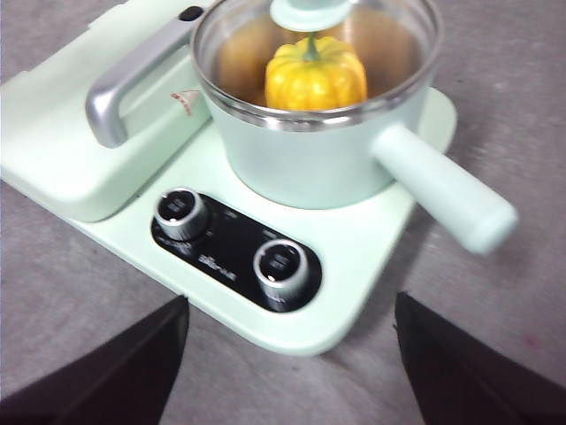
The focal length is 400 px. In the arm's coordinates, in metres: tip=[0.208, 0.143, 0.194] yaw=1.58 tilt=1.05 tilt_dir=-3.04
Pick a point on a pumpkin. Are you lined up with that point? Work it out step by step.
Pumpkin: at (315, 73)
Going straight down, the gripper lands at: (331, 423)
Error right in the picture: about 0.009 m, after correcting for the viewing angle (in raw pixels, the point is left of the landing spot)
Error up in the picture: about 0.206 m
Picture right, in the arm's axes = (cos(yaw), sin(yaw)) = (cos(1.58), sin(1.58)) = (-0.009, 1.000)
Picture up, in the arm's axes = (-sin(yaw), cos(yaw)) = (-1.000, -0.009)
Move = error right * picture right + error up * picture up = 0.009 * (-0.009, 1.000) + 0.206 * (-1.000, -0.009) = (-0.206, 0.007) m
Target = tip + move = (0.208, 0.143) + (-0.206, 0.007) = (0.002, 0.150) m
Distance to move = sqrt((-0.206)^2 + 0.007^2) = 0.206 m
Lined up (within 0.02 m)? 0.206 >= 0.02, so no
